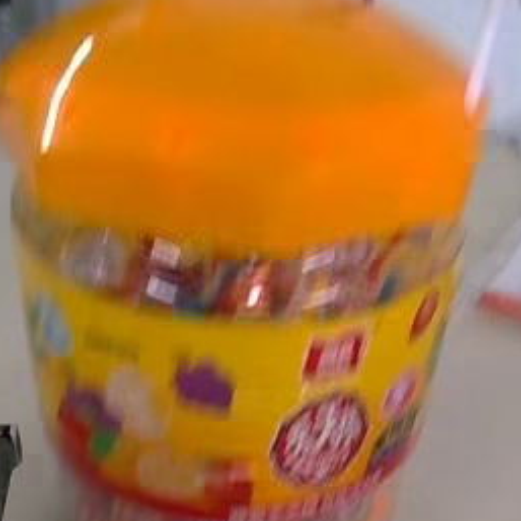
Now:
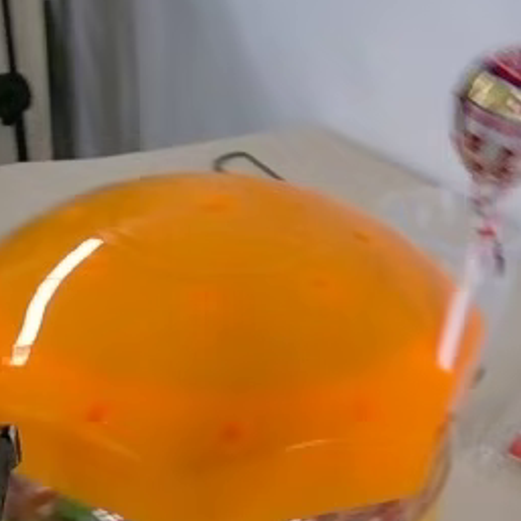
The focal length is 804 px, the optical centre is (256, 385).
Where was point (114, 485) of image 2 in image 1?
[194, 202]
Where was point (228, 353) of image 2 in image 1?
[289, 81]
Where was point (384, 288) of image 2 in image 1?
[411, 41]
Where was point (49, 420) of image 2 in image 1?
[131, 151]
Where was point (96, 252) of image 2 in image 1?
[144, 20]
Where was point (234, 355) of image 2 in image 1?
[295, 82]
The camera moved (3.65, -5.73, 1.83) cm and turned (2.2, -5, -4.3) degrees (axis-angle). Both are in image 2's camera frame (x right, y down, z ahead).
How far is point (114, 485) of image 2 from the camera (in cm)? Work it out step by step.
Same point in image 1: (194, 202)
Lens distortion: small
Corrected for the turn = (194, 202) rotated by (-2.2, 5, 4.3) degrees = (277, 233)
Disparity in y = 233 - 485 = -252 px
Pixels from centre = 233 - 385 = -152 px
Depth = (focal length · move down - pixels from centre · move ahead) / disparity = (804 · (-5.73) - (-152) · 1.83) / (-252) = (-4606.92 - (-278.16)) / (-252) = -4328.76 / (-252) = 17.2 cm
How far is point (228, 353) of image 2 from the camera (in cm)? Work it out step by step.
Same point in image 1: (289, 81)
Lens distortion: small
Corrected for the turn = (289, 81) rotated by (-2.2, 5, 4.3) degrees = (380, 119)
Disparity in y = 119 - 353 = -234 px
Pixels from centre = 119 - 385 = -266 px
Depth = (focal length · move down - pixels from centre · move ahead) / disparity = (804 · (-5.73) - (-266) · 1.83) / (-234) = (-4606.92 - (-486.78)) / (-234) = -4120.14 / (-234) = 17.6 cm
